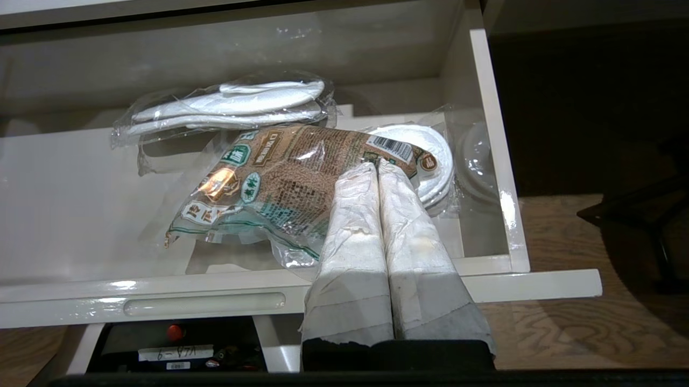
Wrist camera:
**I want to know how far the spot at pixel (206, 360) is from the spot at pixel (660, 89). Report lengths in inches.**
48.9 inches

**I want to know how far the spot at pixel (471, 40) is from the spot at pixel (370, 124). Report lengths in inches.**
7.4 inches

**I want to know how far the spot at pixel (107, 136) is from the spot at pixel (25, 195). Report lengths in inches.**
5.7 inches

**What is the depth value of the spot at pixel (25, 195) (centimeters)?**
50.6 centimeters

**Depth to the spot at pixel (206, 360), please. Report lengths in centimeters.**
57.7 centimeters

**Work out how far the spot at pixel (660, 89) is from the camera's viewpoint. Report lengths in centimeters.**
89.9 centimeters

